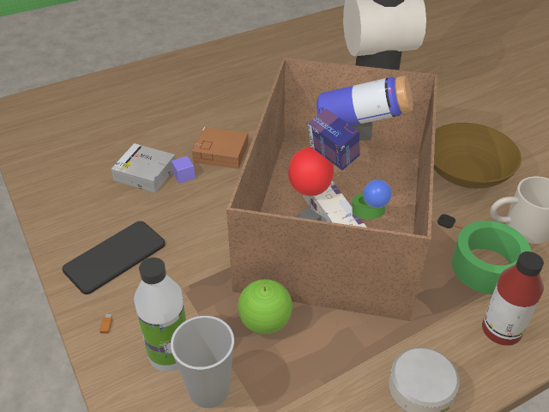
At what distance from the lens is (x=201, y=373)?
0.728 metres

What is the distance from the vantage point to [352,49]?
1.158m

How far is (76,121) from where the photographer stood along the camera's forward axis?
4.068 ft

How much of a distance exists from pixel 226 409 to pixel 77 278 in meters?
0.311

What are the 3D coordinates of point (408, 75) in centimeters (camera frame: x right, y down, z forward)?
(22.3, -21.8, 105.5)

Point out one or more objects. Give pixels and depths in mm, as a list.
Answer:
- jar (368, 100): 965 mm

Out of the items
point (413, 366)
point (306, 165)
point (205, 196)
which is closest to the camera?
point (413, 366)

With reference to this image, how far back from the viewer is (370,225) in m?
1.030

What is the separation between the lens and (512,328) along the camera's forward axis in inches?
33.12

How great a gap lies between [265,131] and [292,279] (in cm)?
24.7

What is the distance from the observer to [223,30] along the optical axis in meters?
3.076

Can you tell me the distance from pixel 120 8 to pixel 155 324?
110.51 inches

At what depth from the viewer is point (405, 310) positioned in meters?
0.884

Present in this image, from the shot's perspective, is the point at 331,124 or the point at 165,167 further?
the point at 165,167

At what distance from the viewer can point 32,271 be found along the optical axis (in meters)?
1.981

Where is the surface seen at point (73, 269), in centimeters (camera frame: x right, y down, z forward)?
(-30.4, 9.6, 95.7)

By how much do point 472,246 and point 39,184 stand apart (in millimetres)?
737
